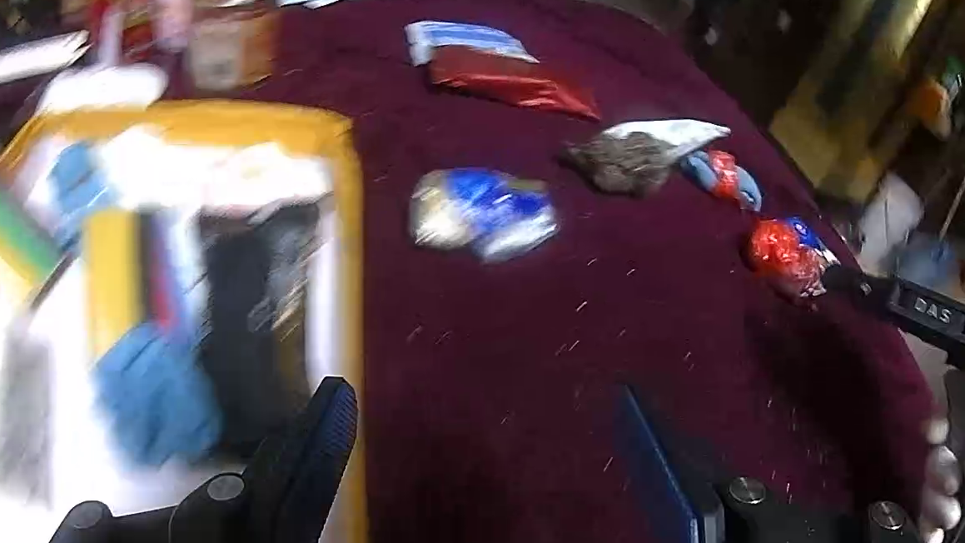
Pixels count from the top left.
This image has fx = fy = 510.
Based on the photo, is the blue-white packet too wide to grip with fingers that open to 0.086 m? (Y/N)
N.
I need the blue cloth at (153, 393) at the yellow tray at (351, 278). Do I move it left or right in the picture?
Right.
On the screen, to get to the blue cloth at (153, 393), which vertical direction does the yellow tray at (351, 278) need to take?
Down.
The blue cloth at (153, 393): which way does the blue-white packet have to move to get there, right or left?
Left.
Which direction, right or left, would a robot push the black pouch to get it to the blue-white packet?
Right.
